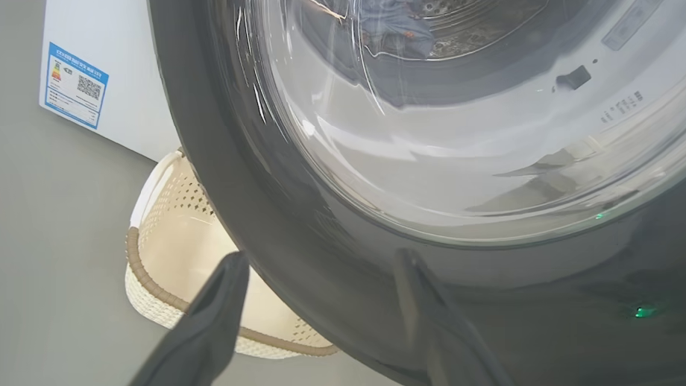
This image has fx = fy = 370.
<question>Which is closer to where the photo was taken from, the spot at pixel [156, 232] or the blue label @ [74, 85]?</question>
<answer>blue label @ [74, 85]</answer>
<question>Tell me the distance from the viewpoint to the spot at pixel [36, 319]. (Unit: centimeters)</question>
<answer>36.3</answer>
<question>Does the spot at pixel [144, 40] or the spot at pixel [194, 214] sit farther from the camera?</question>
<answer>spot at pixel [194, 214]</answer>
<question>Which is at less depth: the spot at pixel [35, 111] or the spot at pixel [57, 45]?</question>
<answer>spot at pixel [57, 45]</answer>
<question>For this image, determine the depth of the spot at pixel [112, 353]. (Unit: centimeters)</question>
<answer>38.9</answer>
